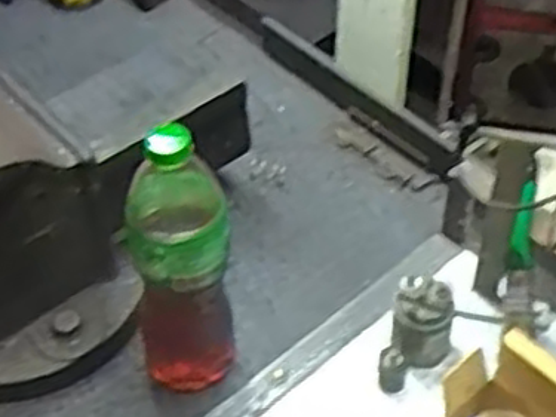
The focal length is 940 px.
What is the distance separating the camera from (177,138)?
646mm

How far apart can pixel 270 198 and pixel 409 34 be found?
29.9cm

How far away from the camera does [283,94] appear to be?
106.8 cm

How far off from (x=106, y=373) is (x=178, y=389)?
69mm

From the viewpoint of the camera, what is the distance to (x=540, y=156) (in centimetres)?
75.2

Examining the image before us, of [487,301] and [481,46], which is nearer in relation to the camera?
[481,46]

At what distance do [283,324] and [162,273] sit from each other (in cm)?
21.4

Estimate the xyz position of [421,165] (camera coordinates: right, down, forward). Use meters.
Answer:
(0.151, -0.046, 0.992)

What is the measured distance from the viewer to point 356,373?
2.632ft

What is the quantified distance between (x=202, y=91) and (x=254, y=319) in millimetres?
216

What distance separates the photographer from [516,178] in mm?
771

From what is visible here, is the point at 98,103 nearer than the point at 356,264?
Yes

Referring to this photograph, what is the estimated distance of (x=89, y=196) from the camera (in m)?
0.786

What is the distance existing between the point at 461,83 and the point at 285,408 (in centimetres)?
31.3

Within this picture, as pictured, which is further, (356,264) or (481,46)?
(356,264)

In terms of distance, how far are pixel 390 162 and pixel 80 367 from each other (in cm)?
39.1

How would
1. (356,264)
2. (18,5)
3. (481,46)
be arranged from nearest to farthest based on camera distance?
(481,46) → (356,264) → (18,5)

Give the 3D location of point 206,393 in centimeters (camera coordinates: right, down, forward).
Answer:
(-6.1, 15.8, 81.1)

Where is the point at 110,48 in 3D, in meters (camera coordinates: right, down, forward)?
(-0.200, -0.191, 1.101)

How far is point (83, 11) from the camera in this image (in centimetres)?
117.0

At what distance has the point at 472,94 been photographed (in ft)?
2.076

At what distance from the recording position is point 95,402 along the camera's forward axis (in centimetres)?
81.9

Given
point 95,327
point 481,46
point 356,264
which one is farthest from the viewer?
point 356,264
